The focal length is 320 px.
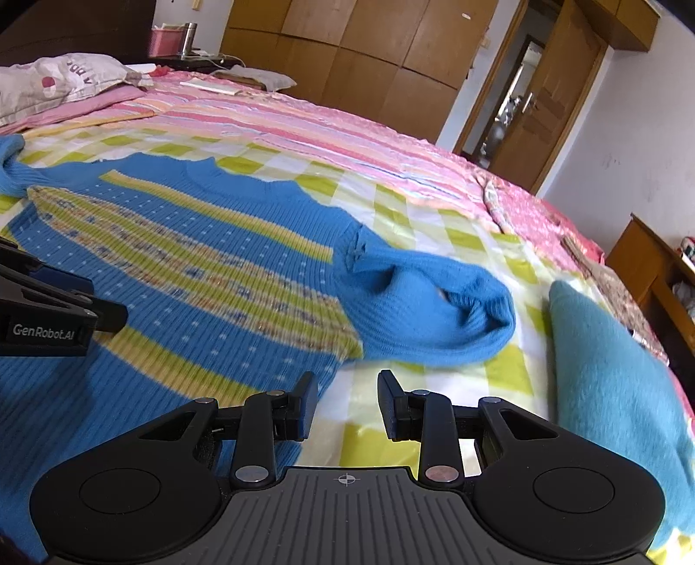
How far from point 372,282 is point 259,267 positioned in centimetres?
9.4

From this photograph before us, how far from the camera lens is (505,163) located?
2180 millimetres

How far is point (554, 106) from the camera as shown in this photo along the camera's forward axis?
190.5 centimetres

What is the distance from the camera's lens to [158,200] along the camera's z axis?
0.28 meters

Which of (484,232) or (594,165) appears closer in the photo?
(484,232)

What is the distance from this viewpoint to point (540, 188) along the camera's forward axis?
8.420 ft

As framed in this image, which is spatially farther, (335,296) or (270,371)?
(335,296)

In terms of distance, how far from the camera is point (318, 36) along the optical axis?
1.60 meters

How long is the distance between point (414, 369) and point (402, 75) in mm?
2168

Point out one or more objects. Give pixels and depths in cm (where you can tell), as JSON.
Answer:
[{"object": "folded teal garment", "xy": [617, 383], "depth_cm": 20.4}, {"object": "pillow", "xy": [61, 83]}]

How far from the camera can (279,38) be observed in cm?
162.4

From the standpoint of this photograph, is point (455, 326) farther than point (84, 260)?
Yes

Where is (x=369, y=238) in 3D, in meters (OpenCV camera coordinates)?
(0.021, -0.062, 0.318)

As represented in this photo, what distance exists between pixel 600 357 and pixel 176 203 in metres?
0.43

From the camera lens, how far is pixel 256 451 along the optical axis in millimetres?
64

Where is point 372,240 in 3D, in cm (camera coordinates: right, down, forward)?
(2.4, -6.0, 31.9)

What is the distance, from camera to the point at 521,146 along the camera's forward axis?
6.911ft

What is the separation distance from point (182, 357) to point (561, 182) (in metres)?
3.17
